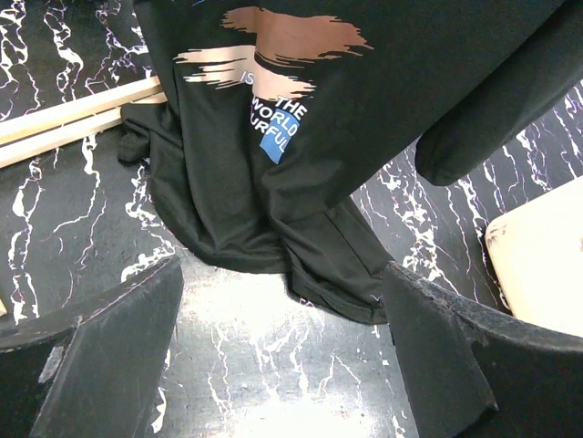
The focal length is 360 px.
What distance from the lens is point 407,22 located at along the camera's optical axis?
0.723 feet

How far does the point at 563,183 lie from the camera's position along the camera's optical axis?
23.29 inches

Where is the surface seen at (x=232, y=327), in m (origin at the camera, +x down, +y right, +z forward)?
(0.105, -0.052, 0.353)

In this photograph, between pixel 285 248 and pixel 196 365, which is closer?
pixel 196 365

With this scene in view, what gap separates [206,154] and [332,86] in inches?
6.10

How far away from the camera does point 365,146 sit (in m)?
0.30

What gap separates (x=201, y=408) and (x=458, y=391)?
294 millimetres

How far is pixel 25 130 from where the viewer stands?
0.32 metres

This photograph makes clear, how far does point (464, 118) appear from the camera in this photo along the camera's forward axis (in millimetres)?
235

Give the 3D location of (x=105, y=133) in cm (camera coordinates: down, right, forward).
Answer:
(-9.5, -19.5, 38.5)

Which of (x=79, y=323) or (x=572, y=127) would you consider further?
(x=572, y=127)

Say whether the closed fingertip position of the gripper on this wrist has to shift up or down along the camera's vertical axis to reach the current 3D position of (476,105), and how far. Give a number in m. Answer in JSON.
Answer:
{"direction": "up", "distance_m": 0.092}

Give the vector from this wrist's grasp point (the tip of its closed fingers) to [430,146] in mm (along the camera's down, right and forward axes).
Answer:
(-75, 110, 116)

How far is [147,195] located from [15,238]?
12.2 cm

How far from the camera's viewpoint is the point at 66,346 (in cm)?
7.1

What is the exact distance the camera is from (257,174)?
1.180ft

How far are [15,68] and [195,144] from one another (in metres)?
0.22

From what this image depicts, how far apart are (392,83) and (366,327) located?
259mm

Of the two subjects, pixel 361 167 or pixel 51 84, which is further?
pixel 51 84

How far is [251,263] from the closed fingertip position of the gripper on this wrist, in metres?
0.23

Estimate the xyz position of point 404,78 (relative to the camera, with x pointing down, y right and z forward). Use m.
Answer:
(-0.097, 0.082, 0.242)

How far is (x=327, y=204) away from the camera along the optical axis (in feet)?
1.22

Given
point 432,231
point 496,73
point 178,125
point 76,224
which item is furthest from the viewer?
point 432,231

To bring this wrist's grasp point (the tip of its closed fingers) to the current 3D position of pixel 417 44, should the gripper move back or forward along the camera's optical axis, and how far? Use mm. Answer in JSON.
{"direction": "forward", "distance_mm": 75}

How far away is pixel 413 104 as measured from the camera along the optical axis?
248 mm

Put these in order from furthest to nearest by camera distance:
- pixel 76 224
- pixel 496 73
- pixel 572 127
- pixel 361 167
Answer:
pixel 572 127, pixel 76 224, pixel 361 167, pixel 496 73

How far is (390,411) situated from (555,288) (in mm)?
227
